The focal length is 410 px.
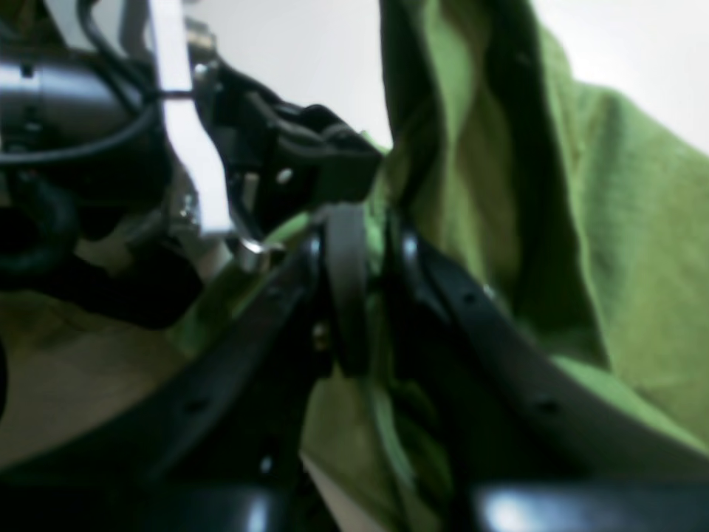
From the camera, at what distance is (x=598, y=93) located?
224 mm

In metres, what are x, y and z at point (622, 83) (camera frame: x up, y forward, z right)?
(0.105, 0.223, 0.154)

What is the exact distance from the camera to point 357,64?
25.9cm

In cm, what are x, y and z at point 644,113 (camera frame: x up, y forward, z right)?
(8.5, 21.5, 16.1)

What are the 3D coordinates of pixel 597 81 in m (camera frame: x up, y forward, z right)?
(0.107, 0.227, 0.141)

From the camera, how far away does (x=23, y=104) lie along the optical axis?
0.147 m

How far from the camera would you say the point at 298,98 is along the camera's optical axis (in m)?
0.259

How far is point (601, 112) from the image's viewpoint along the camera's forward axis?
221 mm

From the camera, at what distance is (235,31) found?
11.20 inches

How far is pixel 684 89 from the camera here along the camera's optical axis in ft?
0.708

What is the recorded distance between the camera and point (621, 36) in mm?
232

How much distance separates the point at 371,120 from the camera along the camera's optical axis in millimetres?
246
